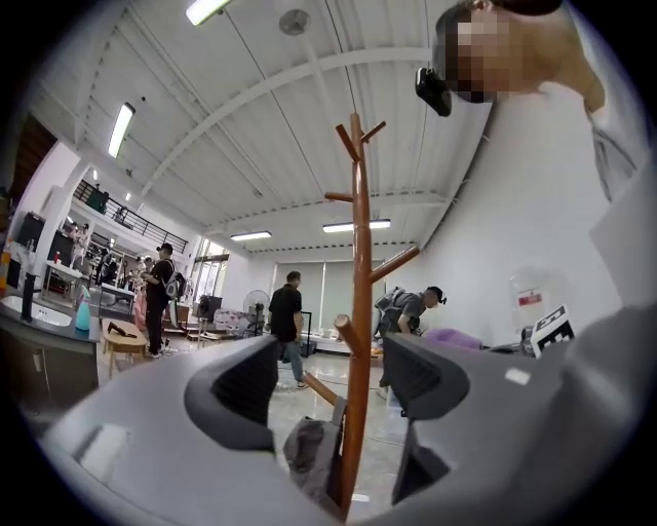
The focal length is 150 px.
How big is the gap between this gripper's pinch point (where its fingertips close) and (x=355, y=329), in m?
0.118

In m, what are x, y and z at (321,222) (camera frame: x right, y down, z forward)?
(-0.195, -0.789, 3.117)

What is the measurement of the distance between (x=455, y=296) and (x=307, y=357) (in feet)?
10.242

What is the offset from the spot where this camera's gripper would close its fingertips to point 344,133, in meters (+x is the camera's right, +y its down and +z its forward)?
(0.021, -0.332, 0.170)

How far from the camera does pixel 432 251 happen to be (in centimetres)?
303.5

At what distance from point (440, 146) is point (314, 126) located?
1.443m

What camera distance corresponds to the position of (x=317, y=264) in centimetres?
438.5

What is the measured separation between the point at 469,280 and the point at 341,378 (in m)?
2.384

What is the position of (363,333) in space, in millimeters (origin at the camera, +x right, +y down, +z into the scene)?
(47, 105, 208)

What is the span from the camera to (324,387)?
20.1cm

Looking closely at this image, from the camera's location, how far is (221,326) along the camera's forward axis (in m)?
3.531

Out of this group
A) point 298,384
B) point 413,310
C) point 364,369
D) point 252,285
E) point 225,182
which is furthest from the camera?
point 252,285

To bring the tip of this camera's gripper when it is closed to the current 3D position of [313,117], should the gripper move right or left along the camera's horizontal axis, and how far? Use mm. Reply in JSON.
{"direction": "left", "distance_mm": 185}

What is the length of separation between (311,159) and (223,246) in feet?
11.803

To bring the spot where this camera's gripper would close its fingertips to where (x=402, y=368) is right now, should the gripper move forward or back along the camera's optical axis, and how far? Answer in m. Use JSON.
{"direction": "back", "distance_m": 0.024}

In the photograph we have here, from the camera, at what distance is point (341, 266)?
4.205m

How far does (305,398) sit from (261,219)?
3.041 meters

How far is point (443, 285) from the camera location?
241.5 cm

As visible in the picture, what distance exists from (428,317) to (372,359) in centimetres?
152.0

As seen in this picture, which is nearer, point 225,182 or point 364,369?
point 364,369

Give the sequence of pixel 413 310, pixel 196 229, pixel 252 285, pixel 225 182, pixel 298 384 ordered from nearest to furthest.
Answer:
pixel 413 310
pixel 298 384
pixel 225 182
pixel 196 229
pixel 252 285

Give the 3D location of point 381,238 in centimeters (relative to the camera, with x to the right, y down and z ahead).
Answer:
(121.9, -53.2, 363.4)

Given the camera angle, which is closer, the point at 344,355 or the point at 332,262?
the point at 344,355

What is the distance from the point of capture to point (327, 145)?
5.006ft

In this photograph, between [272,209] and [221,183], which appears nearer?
[221,183]

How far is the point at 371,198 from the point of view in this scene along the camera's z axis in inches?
90.45

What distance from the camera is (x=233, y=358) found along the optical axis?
67 mm
